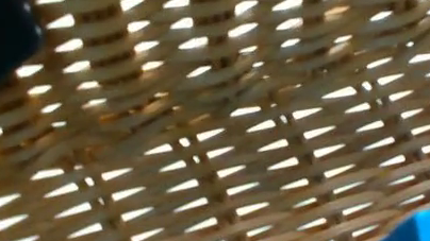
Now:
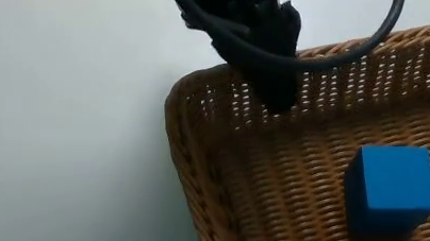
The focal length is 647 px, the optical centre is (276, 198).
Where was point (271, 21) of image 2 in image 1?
moved
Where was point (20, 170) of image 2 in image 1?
out of view
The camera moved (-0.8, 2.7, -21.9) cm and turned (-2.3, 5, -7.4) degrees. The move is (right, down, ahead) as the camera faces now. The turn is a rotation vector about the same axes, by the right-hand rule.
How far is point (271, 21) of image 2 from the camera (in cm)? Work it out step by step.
Same point in image 1: it moved, so can't triangulate
Estimated depth ≈ 36.5 cm
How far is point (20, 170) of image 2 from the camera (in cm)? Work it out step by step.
Same point in image 1: out of view, so can't triangulate
Estimated depth ≈ 47.2 cm
